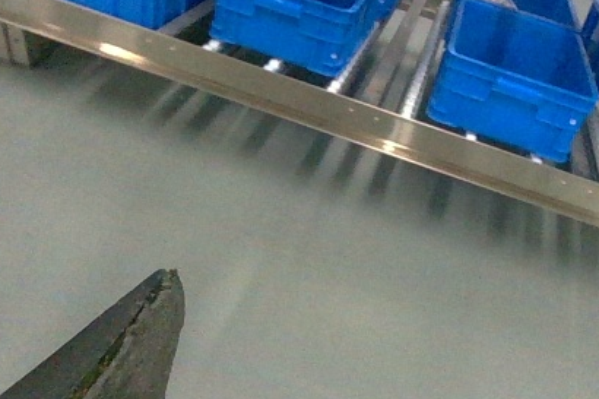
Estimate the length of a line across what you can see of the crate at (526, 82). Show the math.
Physical span ≈ 31.8 cm
Edge pixels: (444, 55), (594, 105)
Span in the image = √((594 − 444)² + (105 − 55)²) = 158 px
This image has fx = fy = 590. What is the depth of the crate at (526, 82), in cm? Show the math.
Depth = focal length × physical span / span in the image = 590 × 31.8 / 158 = 118.7 cm
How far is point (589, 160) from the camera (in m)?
1.349
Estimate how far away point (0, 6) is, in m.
1.345
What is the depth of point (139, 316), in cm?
8.5
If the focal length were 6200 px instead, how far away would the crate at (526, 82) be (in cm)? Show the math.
Depth = focal length × physical span / span in the image = 6200 × 31.8 / 158 = 1247.8 cm
